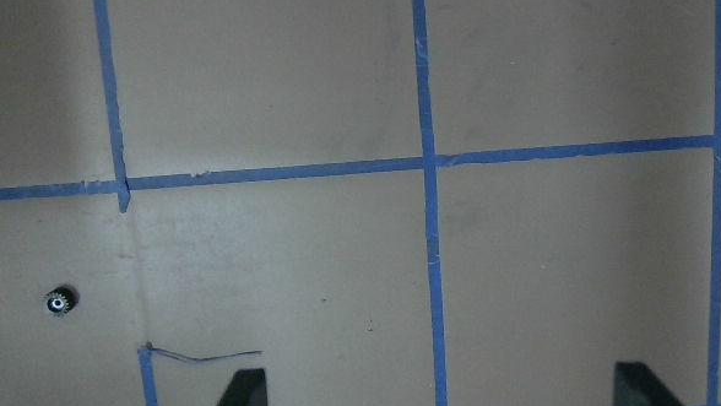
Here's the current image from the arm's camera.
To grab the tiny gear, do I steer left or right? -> Left
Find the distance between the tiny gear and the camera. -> 46.7 cm
